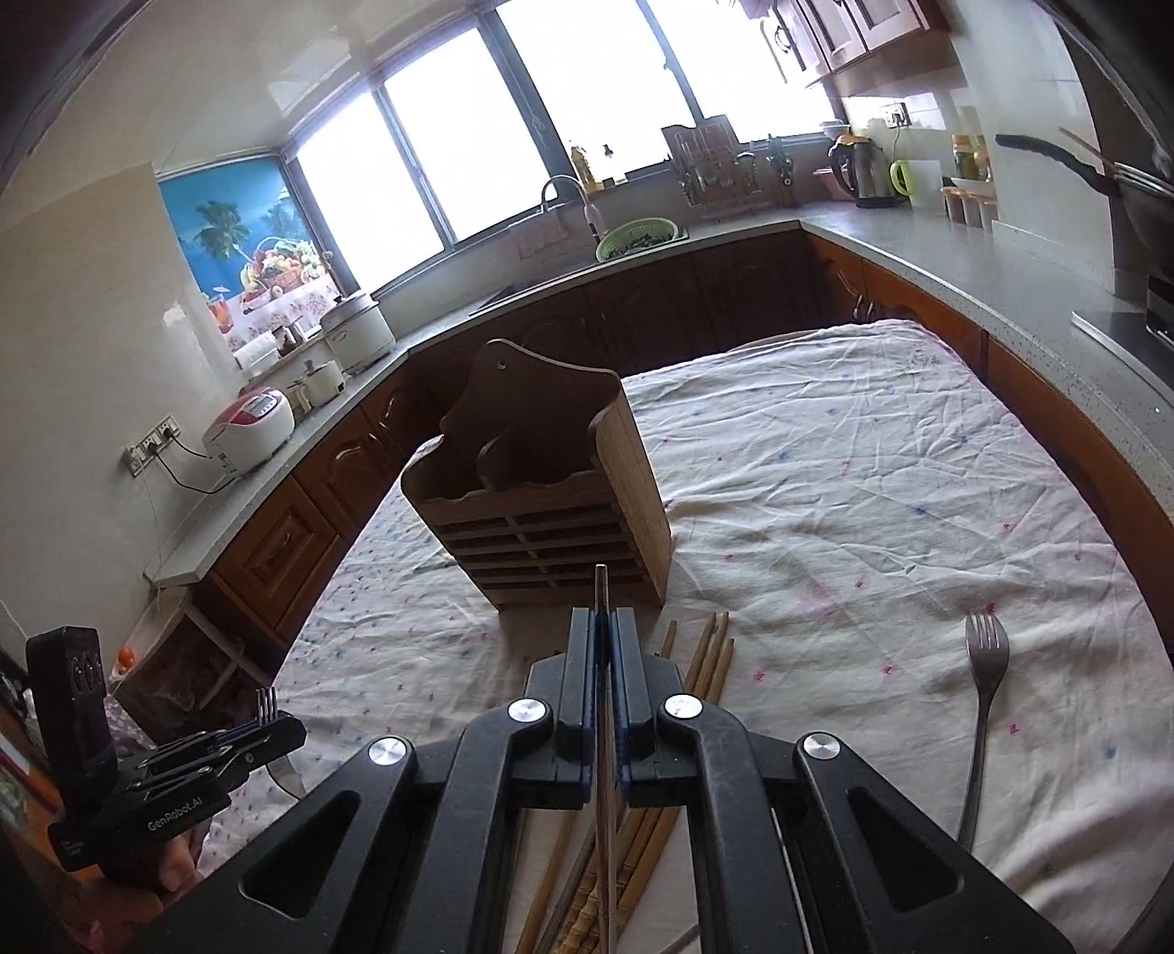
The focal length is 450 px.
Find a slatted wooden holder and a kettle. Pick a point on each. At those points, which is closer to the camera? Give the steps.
Slatted wooden holder: pixel (503, 472), depth: about 26.9 cm
Kettle: pixel (858, 160), depth: about 89.4 cm
Depths: 26.9 < 89.4
Answer: slatted wooden holder
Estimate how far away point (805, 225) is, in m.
0.99
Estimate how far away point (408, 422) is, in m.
1.50
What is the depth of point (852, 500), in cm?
29.9
